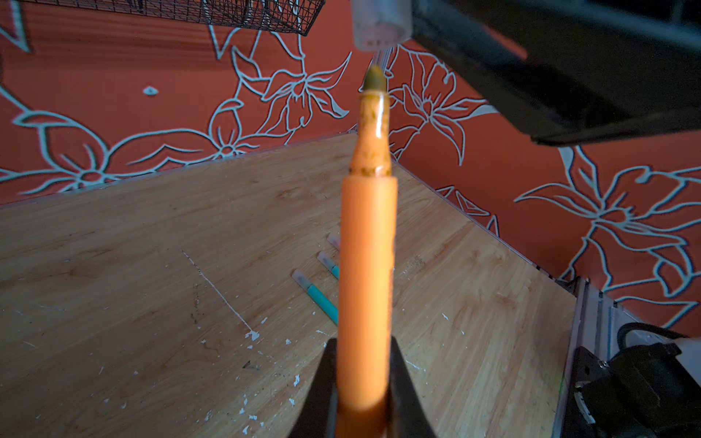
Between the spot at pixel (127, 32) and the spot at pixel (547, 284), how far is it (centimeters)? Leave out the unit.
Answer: 87.2
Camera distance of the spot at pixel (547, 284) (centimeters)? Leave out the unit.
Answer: 53.4
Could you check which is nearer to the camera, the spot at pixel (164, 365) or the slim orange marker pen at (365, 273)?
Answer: slim orange marker pen at (365, 273)
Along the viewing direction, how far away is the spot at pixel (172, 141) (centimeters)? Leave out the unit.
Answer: 49.1
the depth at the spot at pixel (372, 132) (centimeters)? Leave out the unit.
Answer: 6.1
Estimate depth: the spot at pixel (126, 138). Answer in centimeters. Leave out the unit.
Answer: 43.7
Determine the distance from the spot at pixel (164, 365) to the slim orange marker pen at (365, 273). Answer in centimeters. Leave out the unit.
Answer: 34.2
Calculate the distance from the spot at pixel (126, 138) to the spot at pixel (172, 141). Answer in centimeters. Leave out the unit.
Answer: 6.9
